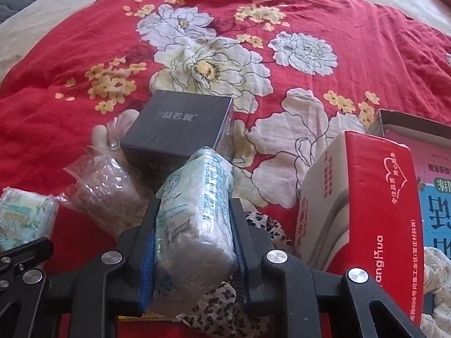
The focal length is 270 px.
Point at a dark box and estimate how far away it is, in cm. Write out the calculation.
Pixel: (178, 125)
Edge pixels: (126, 157), (232, 99)
Size in pixels = sqrt((232 - 126)^2 + (157 - 99)^2) = 121 px
True size ≈ 10.1 cm
Depth = focal length * true size / size in pixels = 270 * 10.1 / 121 = 22.5 cm
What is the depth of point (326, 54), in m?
0.356
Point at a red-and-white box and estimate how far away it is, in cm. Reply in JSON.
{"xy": [363, 213], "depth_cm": 12.9}
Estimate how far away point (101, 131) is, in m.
0.267
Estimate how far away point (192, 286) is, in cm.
8.7
